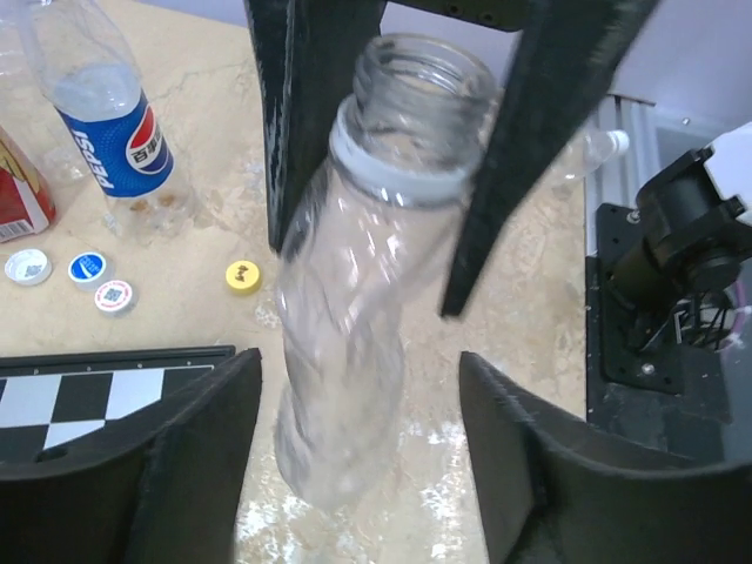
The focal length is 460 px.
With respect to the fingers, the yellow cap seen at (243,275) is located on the left.
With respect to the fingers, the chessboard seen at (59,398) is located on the left.
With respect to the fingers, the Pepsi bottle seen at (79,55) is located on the left.
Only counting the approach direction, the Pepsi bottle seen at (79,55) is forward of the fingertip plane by 8 in.
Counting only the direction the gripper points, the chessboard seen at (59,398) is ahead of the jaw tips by 3 in.
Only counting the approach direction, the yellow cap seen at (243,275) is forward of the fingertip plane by 8 in.
